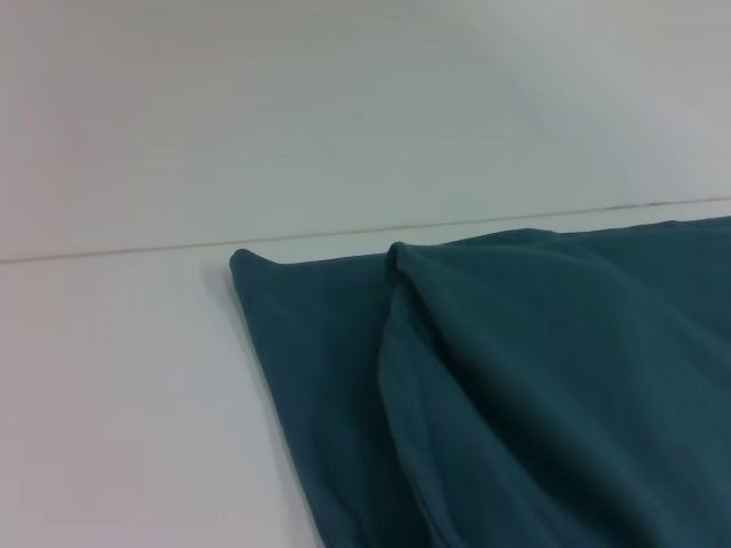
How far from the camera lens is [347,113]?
473 mm

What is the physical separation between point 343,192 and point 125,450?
20.0 centimetres

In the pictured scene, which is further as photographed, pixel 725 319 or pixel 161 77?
pixel 161 77

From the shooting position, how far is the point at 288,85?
0.494m

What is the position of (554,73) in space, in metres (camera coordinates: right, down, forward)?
(0.165, -0.172, 0.588)

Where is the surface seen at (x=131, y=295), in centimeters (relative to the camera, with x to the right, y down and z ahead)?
(-9.9, 0.7, 30.5)

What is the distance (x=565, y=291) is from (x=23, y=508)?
0.248m

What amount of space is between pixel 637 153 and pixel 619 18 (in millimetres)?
311

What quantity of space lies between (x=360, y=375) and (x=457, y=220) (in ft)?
0.466

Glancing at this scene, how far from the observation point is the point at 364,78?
523mm

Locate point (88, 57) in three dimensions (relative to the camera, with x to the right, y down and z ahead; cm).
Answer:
(-18.2, -15.0, 47.6)

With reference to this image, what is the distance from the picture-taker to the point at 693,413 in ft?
0.959

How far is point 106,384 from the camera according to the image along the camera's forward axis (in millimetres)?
266

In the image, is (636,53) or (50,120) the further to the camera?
(636,53)

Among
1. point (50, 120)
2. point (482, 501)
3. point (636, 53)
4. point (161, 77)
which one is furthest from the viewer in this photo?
point (636, 53)

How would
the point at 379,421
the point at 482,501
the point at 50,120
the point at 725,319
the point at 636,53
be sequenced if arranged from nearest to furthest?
the point at 482,501
the point at 379,421
the point at 725,319
the point at 50,120
the point at 636,53

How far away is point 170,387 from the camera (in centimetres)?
26.9

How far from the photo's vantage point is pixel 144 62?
48.5 centimetres

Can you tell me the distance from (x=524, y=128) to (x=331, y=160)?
0.519ft

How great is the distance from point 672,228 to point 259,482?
11.15 inches

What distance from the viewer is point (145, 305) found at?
30.2 centimetres

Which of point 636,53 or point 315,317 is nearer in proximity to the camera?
point 315,317

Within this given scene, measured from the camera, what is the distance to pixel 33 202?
345 millimetres
